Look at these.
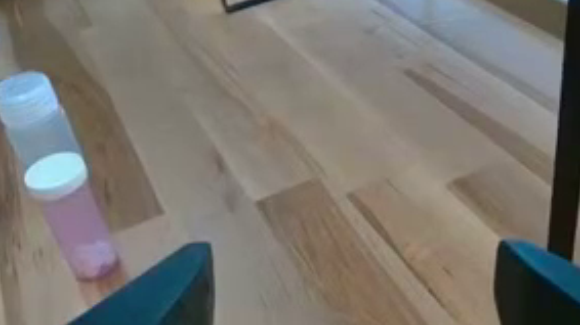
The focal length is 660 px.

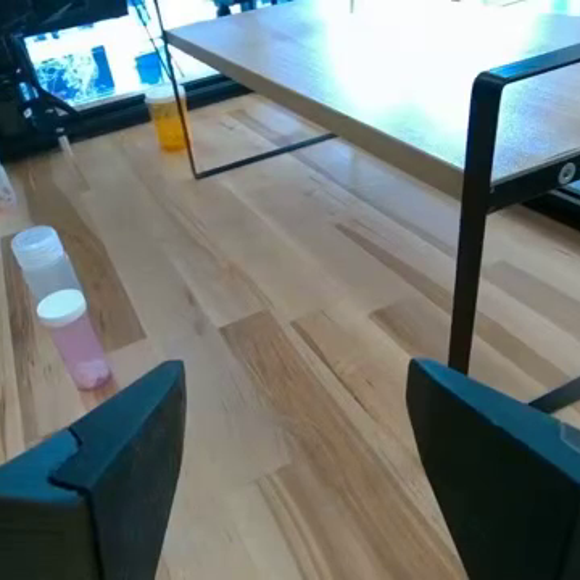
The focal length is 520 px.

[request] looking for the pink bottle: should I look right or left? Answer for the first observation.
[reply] Left.
